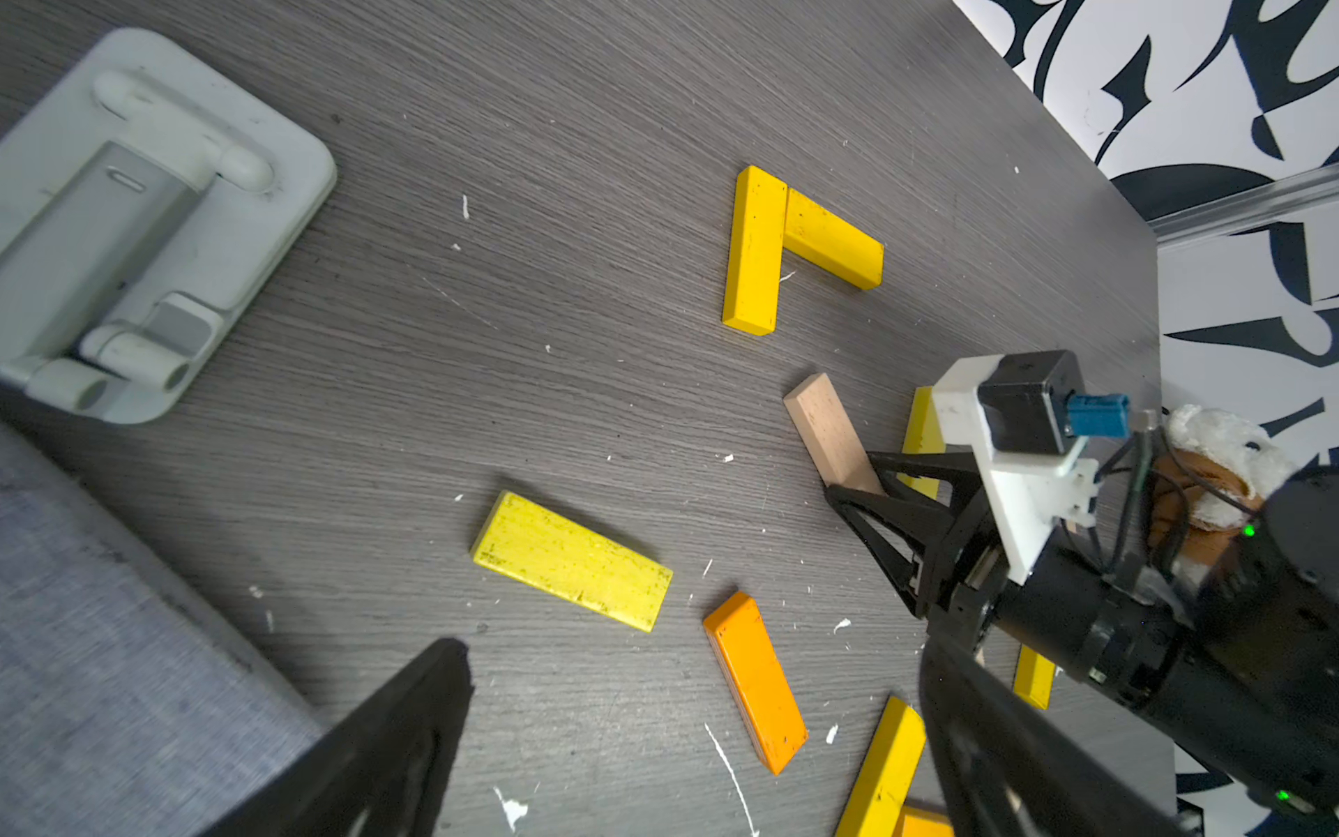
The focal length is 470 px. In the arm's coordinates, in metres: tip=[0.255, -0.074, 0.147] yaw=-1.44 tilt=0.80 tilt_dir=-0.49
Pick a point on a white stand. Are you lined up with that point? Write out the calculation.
White stand: pixel (144, 217)
Where the gripper would land if lowered vertically: (538, 571)
Error right in the image ≈ -0.125 m
Error up in the image ≈ 0.108 m
Image right, in the arm's axes = (cos(yaw), sin(yaw)) = (cos(-1.44), sin(-1.44)) = (0.130, -0.991)
Image up, in the arm's axes = (-sin(yaw), cos(yaw)) = (0.991, 0.130)
Move = error right * image right + error up * image up = -0.125 * (0.130, -0.991) + 0.108 * (0.991, 0.130) = (0.091, 0.138) m
Target = tip + move = (0.255, -0.074) + (0.091, 0.138) = (0.346, 0.064) m
Length of the move = sqrt(0.091^2 + 0.138^2) = 0.165 m
Lined up (within 0.02 m)? 0.165 >= 0.02, so no
